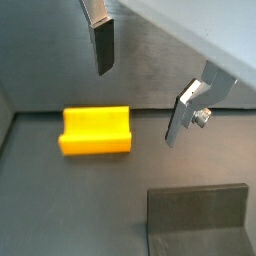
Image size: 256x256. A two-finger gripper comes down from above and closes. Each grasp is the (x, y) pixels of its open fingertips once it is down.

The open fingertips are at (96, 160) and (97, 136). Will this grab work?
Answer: Yes

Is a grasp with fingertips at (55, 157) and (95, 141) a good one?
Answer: No

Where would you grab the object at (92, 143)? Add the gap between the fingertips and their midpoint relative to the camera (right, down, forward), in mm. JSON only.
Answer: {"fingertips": [[82, 170], [108, 129]], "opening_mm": 64, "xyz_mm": [-42, 22, 233]}

